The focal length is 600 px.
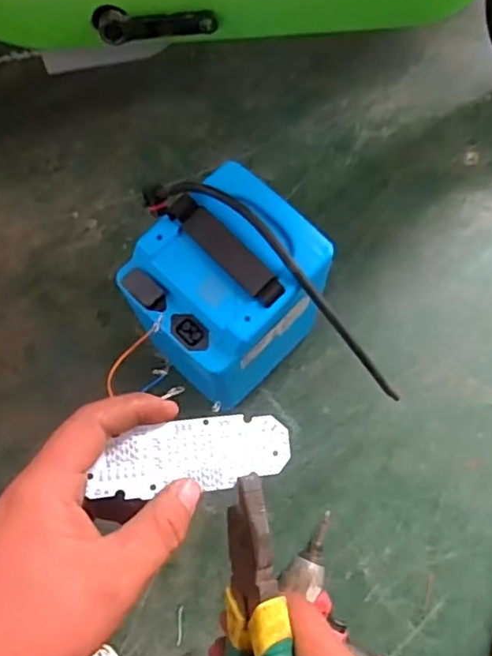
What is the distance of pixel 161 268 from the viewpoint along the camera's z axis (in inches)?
23.77

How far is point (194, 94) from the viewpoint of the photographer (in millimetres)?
950

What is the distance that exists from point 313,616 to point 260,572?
0.038 metres

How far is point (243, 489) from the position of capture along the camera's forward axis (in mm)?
305

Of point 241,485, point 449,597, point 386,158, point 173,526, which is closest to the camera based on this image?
point 173,526

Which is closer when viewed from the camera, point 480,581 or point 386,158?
point 480,581

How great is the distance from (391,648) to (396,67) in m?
0.850

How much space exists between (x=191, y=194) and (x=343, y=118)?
1.468 feet

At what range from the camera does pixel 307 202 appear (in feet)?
2.960

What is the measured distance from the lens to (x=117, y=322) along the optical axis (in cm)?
84.6

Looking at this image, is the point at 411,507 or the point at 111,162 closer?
the point at 411,507

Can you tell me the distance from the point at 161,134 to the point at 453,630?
812 millimetres

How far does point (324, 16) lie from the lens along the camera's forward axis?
66.5 centimetres

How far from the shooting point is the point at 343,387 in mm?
816

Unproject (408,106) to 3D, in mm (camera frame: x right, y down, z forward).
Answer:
(254, -346, 945)

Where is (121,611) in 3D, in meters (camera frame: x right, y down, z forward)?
(-0.053, 0.120, 0.250)

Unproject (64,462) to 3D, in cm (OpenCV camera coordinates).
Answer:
(-8.0, 6.0, 26.3)

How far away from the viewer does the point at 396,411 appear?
82.4 centimetres

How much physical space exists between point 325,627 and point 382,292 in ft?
2.087

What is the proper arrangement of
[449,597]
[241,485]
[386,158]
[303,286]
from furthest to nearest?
[386,158] → [449,597] → [303,286] → [241,485]

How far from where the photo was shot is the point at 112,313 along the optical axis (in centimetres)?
84.9

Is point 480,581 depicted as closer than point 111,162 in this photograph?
Yes

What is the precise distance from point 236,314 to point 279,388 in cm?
27.2
